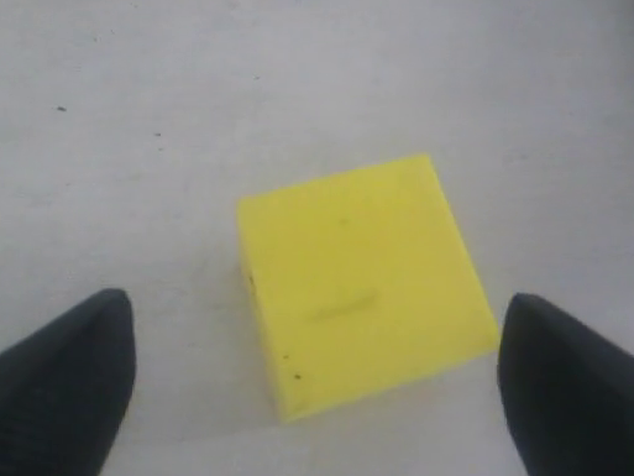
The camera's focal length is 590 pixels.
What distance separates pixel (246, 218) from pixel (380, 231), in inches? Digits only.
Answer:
1.5
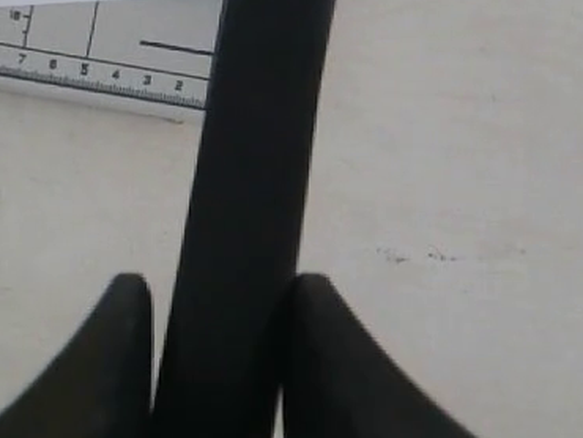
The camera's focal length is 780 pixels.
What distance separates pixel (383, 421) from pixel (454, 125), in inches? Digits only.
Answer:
8.5
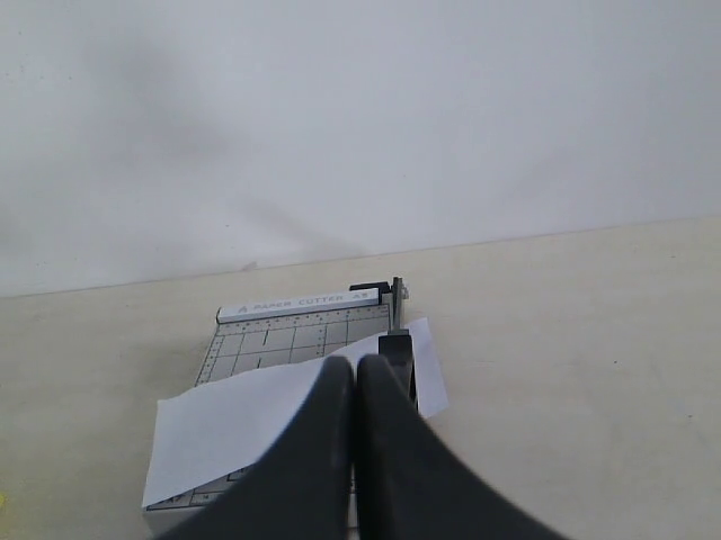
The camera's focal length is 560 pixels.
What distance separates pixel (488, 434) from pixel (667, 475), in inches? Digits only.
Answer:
4.8
